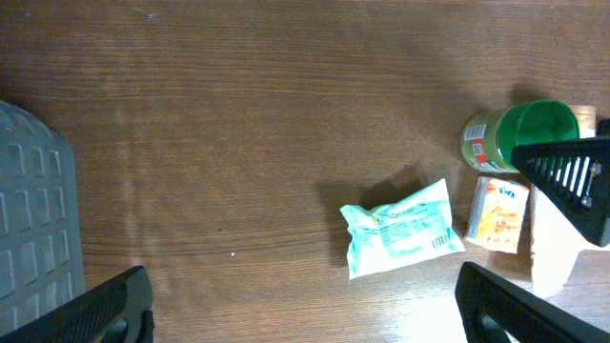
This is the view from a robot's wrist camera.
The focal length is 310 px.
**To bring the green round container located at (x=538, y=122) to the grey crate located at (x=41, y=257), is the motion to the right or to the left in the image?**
Left.

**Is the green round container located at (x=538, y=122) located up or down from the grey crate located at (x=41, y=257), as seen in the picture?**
Up.

